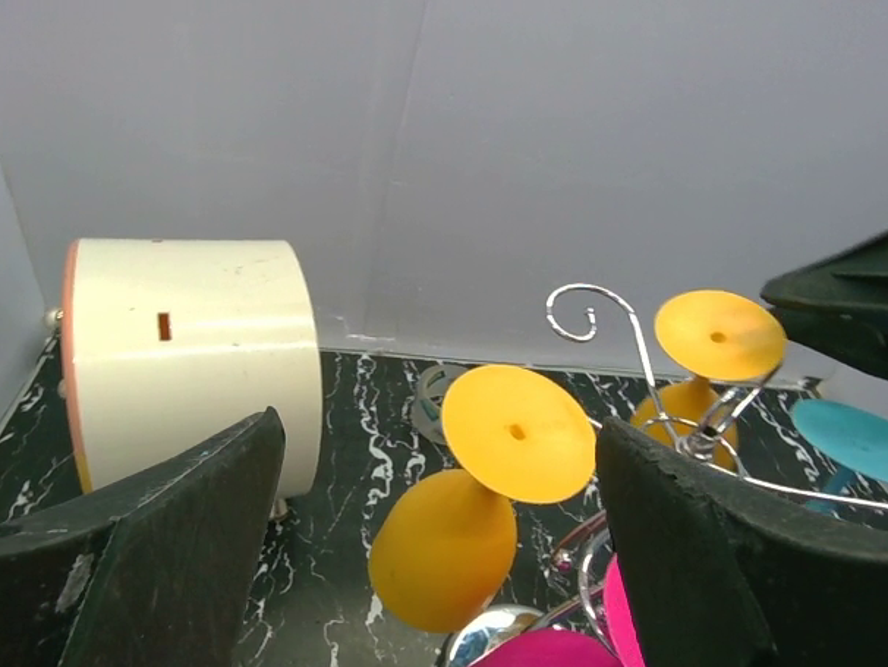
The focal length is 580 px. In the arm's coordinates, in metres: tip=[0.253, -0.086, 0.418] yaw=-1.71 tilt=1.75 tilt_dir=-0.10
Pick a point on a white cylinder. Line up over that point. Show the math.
White cylinder: at (188, 336)
Where the gripper would land: below the picture
Offset right in the picture ≈ -0.147 m
Offset up in the picture ≈ 0.216 m
Picture right, in the arm's axes = (cos(yaw), sin(yaw)) = (cos(-1.71), sin(-1.71)) = (-0.139, -0.990)
Picture up, in the arm's axes = (-sin(yaw), cos(yaw)) = (0.990, -0.139)
Move = offset right × picture right + offset up × picture up = -0.147 × (-0.139, -0.990) + 0.216 × (0.990, -0.139) = (0.234, 0.116) m
New position = tip + move = (0.253, -0.086) + (0.234, 0.116) = (0.487, 0.030) m
Distance to move = √(0.234² + 0.116²) = 0.261 m
Lined up to begin with (within 0.02 m)? 0.261 ≥ 0.02, so no
